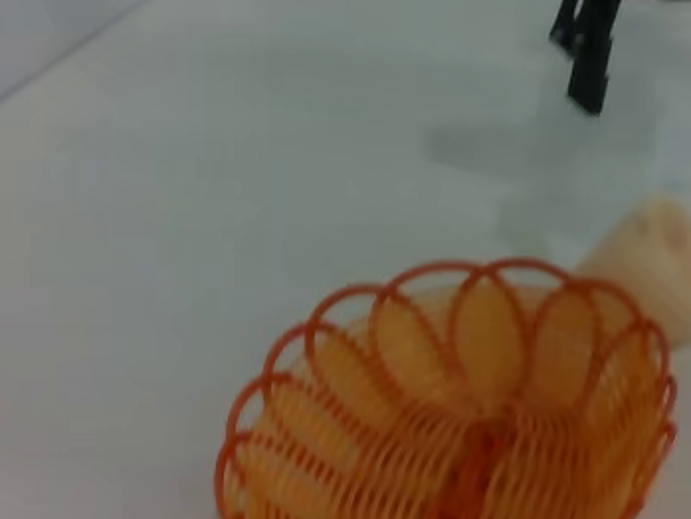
Query: Pixel <377, 436> — depth? No need to be exact.
Result: The camera is 16 inches from pixel <377, 436>.
Query: depth from camera for pixel <88, 430>
No need to be exact.
Result: 18 inches or so.
Query: Check the photo: how much farther is pixel <30, 127> than pixel <183, 373>? No need to be exact.
Result: Roughly 8 inches farther from the camera.
Query: I'd like to know the distance between pixel <377, 436> and pixel <88, 430>. No need to be exact.
Result: Best guess: 4 inches.
